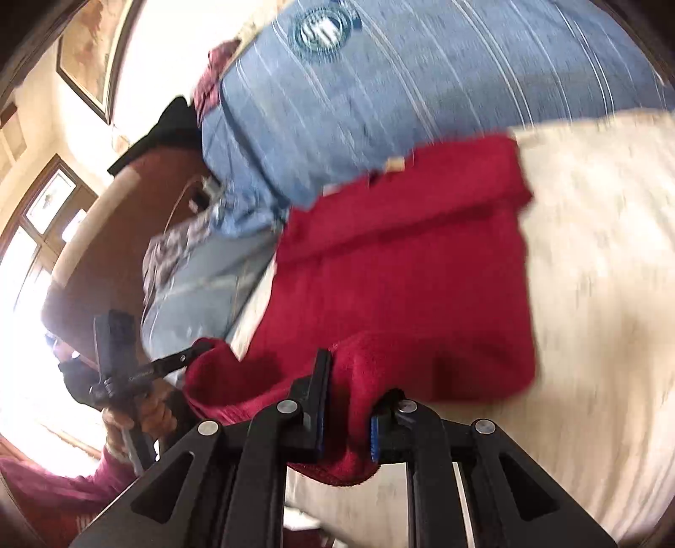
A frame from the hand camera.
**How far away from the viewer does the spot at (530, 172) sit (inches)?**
8.2in

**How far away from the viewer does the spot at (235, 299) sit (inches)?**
20.5in

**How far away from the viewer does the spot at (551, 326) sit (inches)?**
5.1in

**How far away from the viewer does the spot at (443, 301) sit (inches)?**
7.7in

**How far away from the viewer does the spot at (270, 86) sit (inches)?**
16.5in

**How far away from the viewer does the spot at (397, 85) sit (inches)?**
12.6in

